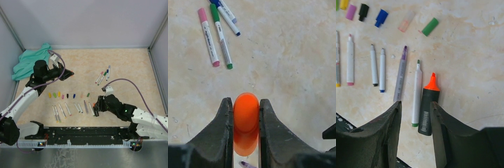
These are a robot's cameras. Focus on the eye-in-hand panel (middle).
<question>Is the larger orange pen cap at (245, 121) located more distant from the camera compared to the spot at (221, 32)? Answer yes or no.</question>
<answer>no</answer>
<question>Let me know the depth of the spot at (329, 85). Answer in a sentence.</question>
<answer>It's 54.5 cm away.</answer>
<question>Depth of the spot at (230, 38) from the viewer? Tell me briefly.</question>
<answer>46.6 cm from the camera.</answer>
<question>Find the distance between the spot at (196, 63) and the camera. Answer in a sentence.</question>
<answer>That's 41.3 cm.</answer>
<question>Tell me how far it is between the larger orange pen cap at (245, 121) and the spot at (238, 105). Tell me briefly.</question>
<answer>About 1.0 cm, straight-line.</answer>
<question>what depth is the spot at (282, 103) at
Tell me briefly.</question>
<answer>46.5 cm, roughly.</answer>
